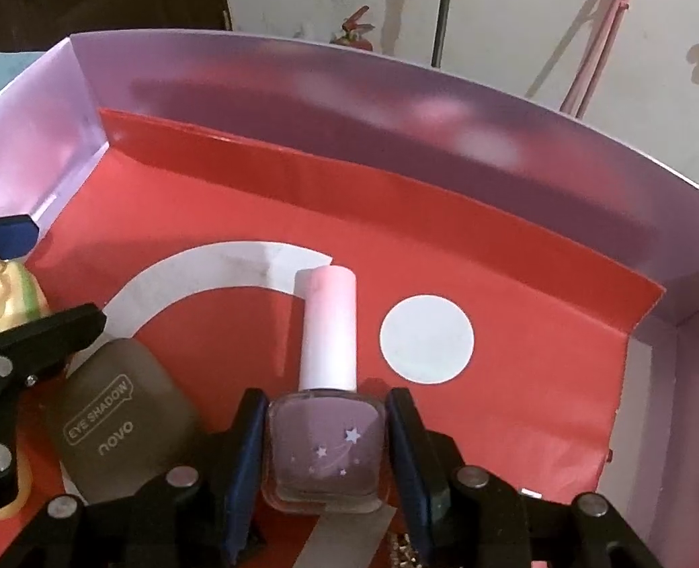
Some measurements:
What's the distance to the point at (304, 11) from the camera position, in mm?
Estimated at 1000 mm.
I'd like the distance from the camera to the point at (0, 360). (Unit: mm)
The point at (0, 360) sits about 79 mm away.
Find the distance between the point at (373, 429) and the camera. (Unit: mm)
Looks like 106 mm.
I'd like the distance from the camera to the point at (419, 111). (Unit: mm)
That's 120 mm.
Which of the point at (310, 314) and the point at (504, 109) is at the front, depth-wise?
The point at (504, 109) is the nearer one.
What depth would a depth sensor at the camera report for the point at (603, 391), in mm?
Roughly 124 mm.
